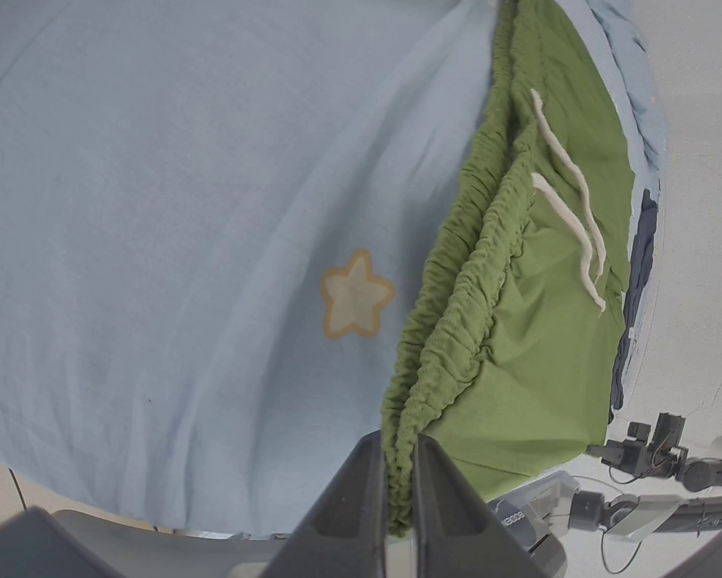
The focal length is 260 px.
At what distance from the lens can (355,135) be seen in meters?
0.101

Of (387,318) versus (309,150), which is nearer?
(309,150)

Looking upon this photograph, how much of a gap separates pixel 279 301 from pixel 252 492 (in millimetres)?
88

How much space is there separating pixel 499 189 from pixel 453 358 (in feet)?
0.263

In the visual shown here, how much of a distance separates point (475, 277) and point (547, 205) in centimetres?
8.3

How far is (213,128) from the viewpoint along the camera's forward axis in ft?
0.254

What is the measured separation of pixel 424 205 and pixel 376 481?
115 millimetres

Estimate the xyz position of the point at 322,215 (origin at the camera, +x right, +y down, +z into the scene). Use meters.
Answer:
(-0.015, -0.028, 0.100)

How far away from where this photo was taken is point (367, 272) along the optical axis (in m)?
0.114

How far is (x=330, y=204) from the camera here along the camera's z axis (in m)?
0.101

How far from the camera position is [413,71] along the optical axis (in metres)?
0.107

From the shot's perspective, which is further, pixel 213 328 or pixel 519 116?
pixel 519 116

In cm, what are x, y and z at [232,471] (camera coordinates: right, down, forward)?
(-5.6, 7.5, 9.2)

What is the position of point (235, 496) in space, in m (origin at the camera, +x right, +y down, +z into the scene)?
(-0.058, 0.090, 0.093)

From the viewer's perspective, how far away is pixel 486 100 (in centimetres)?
13.3

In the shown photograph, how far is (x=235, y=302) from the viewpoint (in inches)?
3.51

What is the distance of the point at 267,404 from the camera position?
0.097 metres

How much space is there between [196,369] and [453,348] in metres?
0.092

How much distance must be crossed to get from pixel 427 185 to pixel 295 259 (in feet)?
0.240

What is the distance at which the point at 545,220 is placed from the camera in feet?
0.417

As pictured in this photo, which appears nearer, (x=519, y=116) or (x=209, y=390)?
(x=209, y=390)
